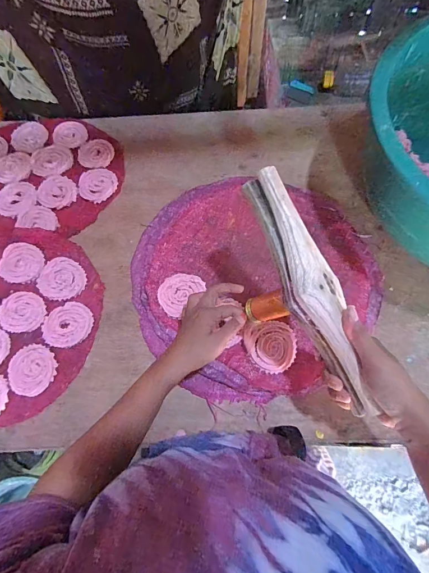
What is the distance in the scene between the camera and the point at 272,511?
0.266m

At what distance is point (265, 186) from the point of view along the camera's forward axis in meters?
0.376

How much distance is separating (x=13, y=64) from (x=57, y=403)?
632 mm

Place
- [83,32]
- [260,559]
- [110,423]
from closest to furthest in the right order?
1. [260,559]
2. [110,423]
3. [83,32]

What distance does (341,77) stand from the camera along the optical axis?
0.817 meters

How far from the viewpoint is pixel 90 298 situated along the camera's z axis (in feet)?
1.816

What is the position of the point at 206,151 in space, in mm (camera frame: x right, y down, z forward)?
(-17, -274, 670)

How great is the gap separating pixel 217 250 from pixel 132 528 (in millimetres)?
420

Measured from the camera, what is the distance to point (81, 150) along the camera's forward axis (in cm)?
67.5

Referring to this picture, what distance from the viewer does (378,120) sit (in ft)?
1.422

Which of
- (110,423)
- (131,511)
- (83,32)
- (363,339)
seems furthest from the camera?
(83,32)

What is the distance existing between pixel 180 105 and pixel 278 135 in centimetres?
22.6

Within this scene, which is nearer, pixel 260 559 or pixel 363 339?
pixel 260 559

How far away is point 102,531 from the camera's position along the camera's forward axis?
24.6 cm

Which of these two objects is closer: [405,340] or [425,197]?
[425,197]

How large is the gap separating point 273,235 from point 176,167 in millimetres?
363

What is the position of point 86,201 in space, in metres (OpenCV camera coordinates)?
(-0.246, -0.163, 0.625)

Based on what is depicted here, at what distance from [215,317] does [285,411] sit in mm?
184

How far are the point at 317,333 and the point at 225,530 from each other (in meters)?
0.209

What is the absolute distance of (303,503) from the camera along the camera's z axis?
10.78 inches

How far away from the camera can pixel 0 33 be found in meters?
0.570

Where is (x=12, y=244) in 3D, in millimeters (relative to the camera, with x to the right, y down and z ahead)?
(-362, -76, 576)

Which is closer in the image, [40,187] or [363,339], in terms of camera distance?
[363,339]
